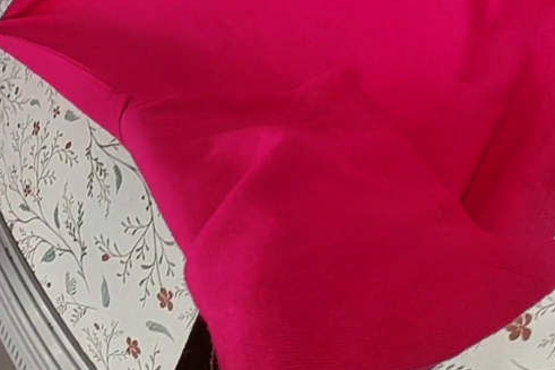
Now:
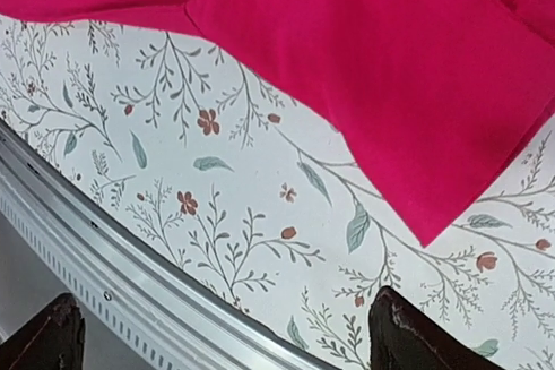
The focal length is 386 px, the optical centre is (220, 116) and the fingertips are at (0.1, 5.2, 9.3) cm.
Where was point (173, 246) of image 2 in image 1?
out of view
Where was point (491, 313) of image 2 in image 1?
out of view
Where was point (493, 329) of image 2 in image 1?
out of view
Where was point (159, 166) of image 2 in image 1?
[118, 312]
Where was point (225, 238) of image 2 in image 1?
out of view
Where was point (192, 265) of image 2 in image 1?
out of view
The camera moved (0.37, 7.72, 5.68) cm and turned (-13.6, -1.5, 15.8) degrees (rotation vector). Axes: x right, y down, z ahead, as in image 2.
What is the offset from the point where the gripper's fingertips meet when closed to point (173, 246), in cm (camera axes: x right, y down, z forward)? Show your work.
Match in image 1: out of view, so can't triangulate
Depth by eye ≈ 28.4 cm
Right of the camera ≈ -3.6 cm
Down from the camera ≈ 9.9 cm
Offset = (right, down, depth) − fingertips = (-3.6, 9.9, 28.4) − (0.1, 5.2, 9.3) = (-3.7, 4.7, 19.1) cm
Would closing now pinch that exact spot? no
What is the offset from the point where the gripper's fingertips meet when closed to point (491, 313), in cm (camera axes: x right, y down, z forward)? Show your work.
Match in image 1: out of view, so can't triangulate
Depth by eye ≈ 15.5 cm
Right of the camera ≈ 14.8 cm
Down from the camera ≈ 10.7 cm
Offset = (right, down, depth) − fingertips = (14.8, 10.7, 15.5) − (0.1, 5.2, 9.3) = (14.7, 5.5, 6.2) cm
Would closing now pinch that exact spot? no
